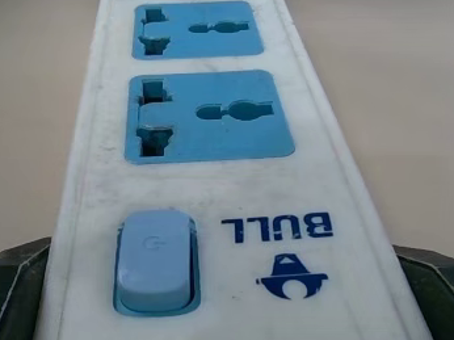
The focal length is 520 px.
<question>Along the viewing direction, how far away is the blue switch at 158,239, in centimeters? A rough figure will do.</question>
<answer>7 cm</answer>
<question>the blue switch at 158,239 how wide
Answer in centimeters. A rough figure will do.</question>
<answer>1 cm</answer>
